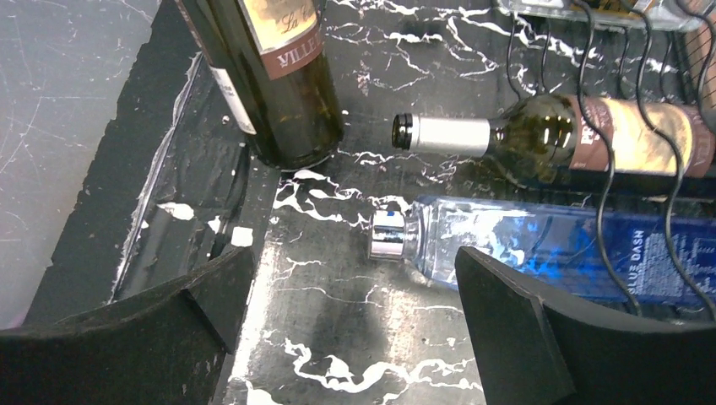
the cap seen at column 386, row 219 end-to-end length: 1.2 in.
camera-nearest of the cap seen at column 386, row 219 and the rack seen at column 690, row 46: The cap.
the cap seen at column 386, row 219 physical width: 0.9 in.
the blue bottle seen at column 538, row 236 observed depth: 9.1 in.
